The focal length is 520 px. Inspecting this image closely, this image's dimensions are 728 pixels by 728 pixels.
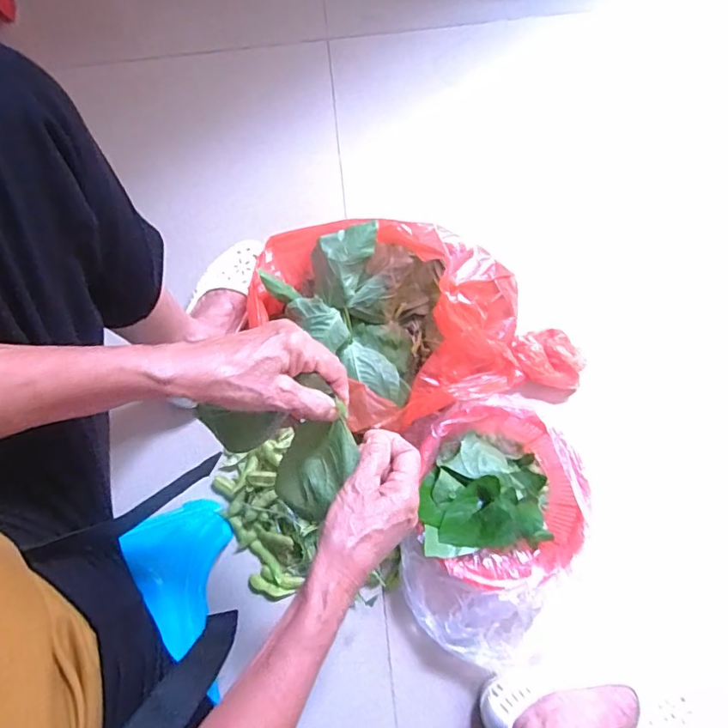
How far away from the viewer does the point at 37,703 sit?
0.817 ft

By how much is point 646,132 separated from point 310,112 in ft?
1.809

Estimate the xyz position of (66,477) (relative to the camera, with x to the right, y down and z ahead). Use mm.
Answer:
(-222, 85, 386)

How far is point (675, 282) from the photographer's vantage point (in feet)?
2.734

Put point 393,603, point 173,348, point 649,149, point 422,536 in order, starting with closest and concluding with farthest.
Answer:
point 173,348 → point 422,536 → point 393,603 → point 649,149

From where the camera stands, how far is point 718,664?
595mm

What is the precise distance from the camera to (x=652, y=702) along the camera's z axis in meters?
0.563

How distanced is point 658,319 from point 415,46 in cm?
57.2

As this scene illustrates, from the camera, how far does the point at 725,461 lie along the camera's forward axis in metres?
0.756

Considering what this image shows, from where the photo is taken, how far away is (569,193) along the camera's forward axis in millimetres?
838

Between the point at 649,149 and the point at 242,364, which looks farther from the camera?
the point at 649,149

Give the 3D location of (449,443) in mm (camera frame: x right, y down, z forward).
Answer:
(101, 94, 612)

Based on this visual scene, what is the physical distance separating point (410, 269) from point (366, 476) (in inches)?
12.69

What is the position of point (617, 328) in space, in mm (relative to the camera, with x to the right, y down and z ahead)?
(403, -57, 822)

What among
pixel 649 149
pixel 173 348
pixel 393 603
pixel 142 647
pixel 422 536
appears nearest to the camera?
pixel 173 348

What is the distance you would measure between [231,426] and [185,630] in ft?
0.819

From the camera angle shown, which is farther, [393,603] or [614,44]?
[614,44]

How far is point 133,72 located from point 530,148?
637mm

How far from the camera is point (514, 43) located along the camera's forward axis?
2.626 feet

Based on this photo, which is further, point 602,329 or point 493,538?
point 602,329

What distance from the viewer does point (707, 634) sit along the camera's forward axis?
2.043 ft

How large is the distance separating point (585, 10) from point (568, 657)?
3.075 feet

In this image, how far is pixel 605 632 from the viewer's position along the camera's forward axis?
625 mm
